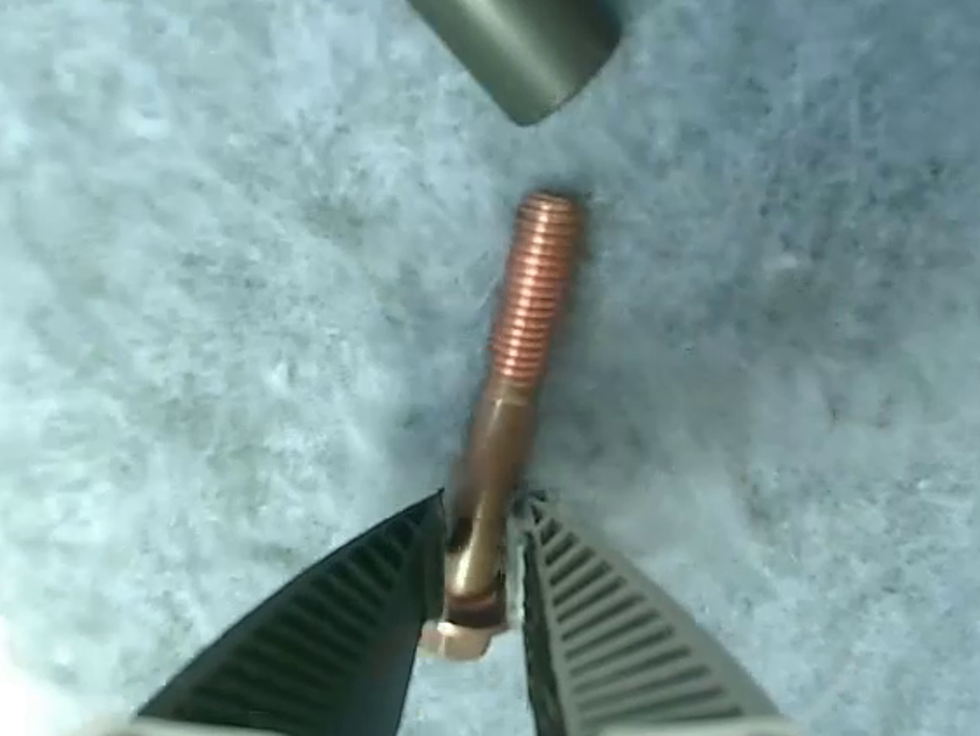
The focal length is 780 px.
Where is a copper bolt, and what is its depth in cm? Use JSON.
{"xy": [551, 220], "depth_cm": 10.9}
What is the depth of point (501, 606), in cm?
12.8
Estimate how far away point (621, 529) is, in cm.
14.0
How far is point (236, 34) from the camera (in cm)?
9.8
